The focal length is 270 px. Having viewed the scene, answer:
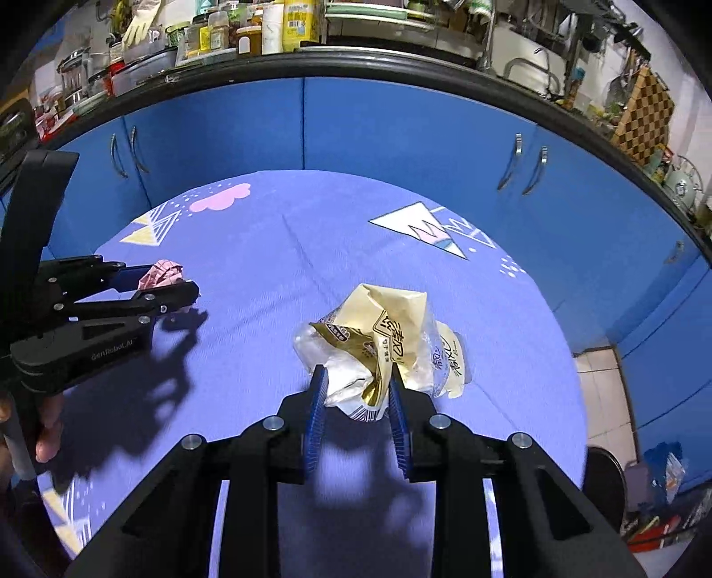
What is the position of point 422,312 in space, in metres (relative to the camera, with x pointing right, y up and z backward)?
(0.033, -0.005, -0.130)

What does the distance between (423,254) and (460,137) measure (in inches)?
9.23

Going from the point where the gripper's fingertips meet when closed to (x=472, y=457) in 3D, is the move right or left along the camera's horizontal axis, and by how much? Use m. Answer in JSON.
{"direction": "right", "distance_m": 0.029}

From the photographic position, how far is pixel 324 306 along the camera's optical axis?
21.9cm

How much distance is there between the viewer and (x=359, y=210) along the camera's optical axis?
30.5 cm

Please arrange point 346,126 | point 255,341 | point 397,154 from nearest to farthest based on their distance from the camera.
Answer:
point 255,341, point 346,126, point 397,154

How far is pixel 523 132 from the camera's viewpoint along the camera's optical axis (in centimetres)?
31.1

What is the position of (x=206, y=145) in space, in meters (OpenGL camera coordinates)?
(-0.254, 0.266, -0.358)

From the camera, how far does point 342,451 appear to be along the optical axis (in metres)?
0.153

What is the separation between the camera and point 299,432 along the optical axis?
0.074 m

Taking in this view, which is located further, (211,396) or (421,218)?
(421,218)

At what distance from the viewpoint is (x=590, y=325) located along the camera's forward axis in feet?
2.376

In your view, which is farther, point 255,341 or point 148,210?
point 148,210

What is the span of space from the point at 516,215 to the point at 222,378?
0.536 metres

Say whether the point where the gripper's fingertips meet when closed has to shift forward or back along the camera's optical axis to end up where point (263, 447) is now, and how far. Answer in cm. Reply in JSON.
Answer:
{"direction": "back", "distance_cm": 6.5}

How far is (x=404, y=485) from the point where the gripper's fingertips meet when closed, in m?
0.085

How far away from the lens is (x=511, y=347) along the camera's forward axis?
210 mm

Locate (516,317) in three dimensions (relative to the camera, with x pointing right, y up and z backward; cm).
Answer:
(15.6, -1.5, -23.2)

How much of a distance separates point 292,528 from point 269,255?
0.739 feet

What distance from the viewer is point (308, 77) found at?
11.18 inches

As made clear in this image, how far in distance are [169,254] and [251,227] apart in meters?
0.096

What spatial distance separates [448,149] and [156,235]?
426 millimetres

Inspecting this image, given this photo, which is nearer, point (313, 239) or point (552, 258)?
point (313, 239)

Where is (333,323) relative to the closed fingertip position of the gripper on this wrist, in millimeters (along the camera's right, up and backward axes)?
(-11, 26, 2)

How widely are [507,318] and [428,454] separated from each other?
0.207m

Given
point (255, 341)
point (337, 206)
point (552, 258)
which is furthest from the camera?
point (552, 258)

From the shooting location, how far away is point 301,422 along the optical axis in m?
0.078
